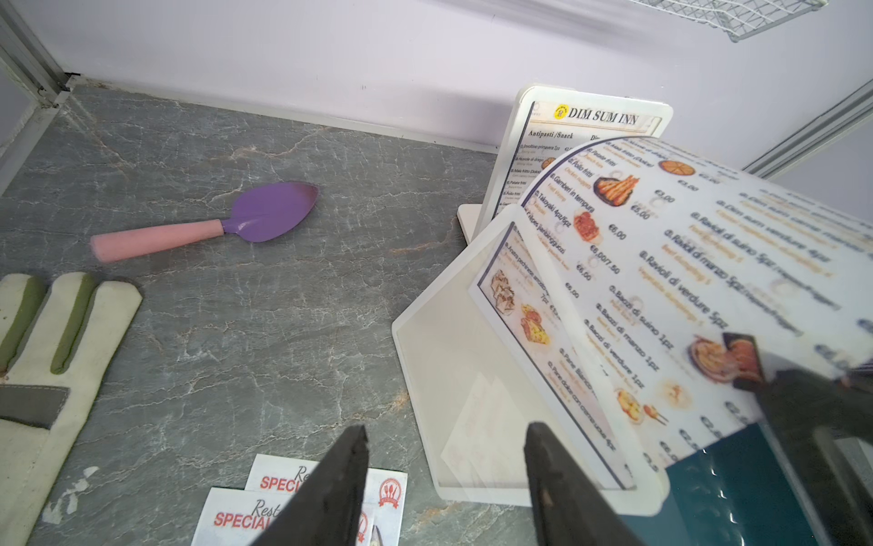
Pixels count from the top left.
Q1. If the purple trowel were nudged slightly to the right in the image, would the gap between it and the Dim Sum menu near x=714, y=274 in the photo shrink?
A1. yes

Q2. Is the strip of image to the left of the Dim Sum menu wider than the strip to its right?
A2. yes

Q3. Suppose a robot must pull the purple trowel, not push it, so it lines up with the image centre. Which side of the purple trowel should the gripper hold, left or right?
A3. right

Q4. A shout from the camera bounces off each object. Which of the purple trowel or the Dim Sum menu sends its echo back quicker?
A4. the Dim Sum menu

